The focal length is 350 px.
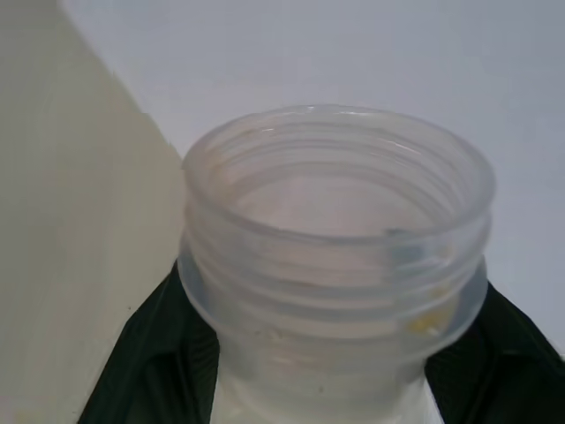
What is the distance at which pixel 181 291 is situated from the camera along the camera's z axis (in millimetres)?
73

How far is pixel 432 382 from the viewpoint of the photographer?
0.231 feet

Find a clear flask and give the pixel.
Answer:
(335,222)

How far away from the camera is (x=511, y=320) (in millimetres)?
73
